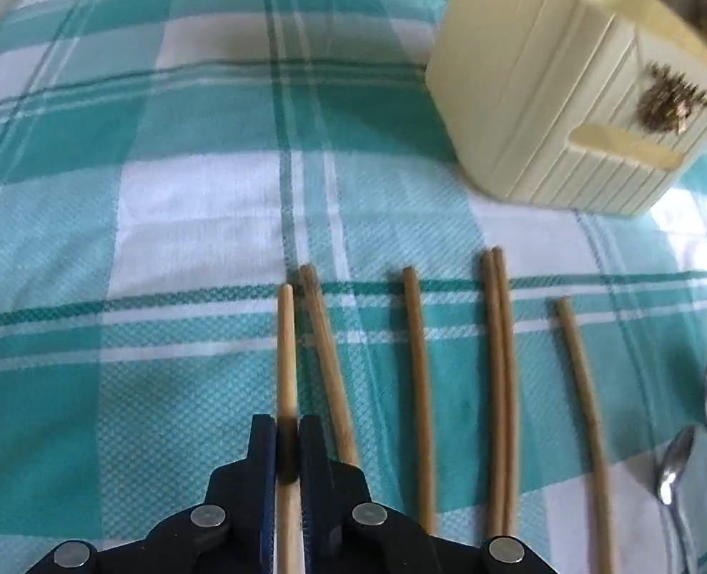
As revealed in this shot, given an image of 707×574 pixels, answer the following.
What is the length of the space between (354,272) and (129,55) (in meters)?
0.225

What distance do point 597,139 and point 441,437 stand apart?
6.44 inches

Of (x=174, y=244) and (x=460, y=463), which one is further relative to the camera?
(x=174, y=244)

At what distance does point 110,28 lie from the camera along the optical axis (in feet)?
0.870

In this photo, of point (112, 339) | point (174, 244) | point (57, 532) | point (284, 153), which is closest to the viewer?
point (57, 532)

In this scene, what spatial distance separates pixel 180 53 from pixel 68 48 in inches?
3.88

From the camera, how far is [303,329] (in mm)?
176

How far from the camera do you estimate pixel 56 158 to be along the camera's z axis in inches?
7.68

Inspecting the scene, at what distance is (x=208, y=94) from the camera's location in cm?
23.4

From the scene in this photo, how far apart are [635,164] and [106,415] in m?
0.290

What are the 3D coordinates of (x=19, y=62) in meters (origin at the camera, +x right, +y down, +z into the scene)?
(-0.247, -0.184, 0.237)

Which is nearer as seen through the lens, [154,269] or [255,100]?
[154,269]

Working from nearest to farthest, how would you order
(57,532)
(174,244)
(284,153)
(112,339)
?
(57,532) < (112,339) < (174,244) < (284,153)

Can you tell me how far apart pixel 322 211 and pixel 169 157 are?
8.5cm

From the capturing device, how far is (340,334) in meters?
0.177

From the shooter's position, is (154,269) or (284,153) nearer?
(154,269)

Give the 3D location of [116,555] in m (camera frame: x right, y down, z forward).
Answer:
(-0.038, 0.045, 0.056)

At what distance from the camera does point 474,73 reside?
0.212 meters

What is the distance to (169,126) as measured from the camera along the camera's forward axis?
0.217 meters

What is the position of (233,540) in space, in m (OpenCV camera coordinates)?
(-0.019, 0.044, 0.065)

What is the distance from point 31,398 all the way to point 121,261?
0.234 feet

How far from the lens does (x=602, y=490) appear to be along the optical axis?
6.41 inches

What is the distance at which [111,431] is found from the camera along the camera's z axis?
5.50 inches
